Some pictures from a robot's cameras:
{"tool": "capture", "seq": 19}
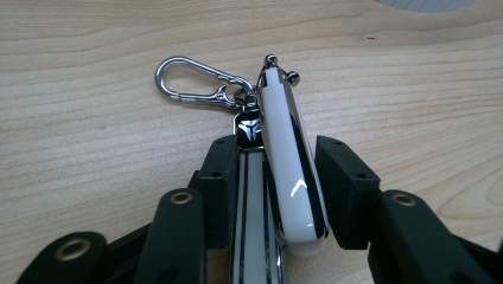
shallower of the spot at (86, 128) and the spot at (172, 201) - The spot at (172, 201)
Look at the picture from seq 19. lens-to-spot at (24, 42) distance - 12 centimeters
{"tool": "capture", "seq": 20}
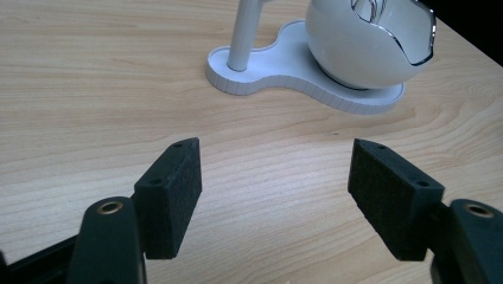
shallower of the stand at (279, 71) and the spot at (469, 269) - The spot at (469, 269)
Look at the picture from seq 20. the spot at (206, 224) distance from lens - 17 centimeters
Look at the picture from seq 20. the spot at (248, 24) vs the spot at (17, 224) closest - The spot at (17, 224)
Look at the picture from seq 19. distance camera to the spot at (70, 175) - 10 centimeters
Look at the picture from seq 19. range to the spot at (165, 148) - 11 centimeters
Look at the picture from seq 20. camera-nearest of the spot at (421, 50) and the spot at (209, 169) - The spot at (209, 169)
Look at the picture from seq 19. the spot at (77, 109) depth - 11 centimeters
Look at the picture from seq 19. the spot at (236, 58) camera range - 14 centimeters
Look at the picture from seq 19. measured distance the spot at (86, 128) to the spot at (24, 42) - 6 centimeters
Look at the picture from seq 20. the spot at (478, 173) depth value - 27 centimeters
